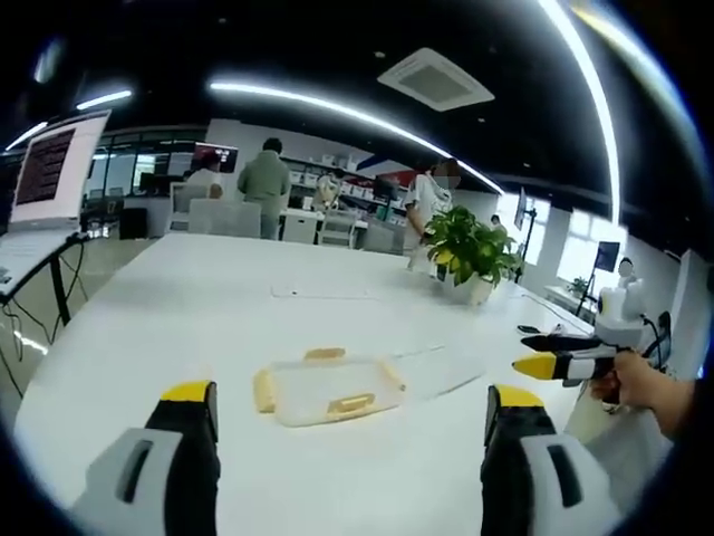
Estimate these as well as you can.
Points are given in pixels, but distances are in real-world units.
Straight-line distance, point (355,140) to point (264,92): 303.3 cm.
The distance from the camera to point (498,314) is 76.0 cm.
Measured point to point, point (231,460) and point (422,266) are 105.5 cm apart.
The estimated depth of point (488,204) from the camera is 562.8 cm.
Of point (231,460) and point (312,316), the one sitting further away is point (312,316).
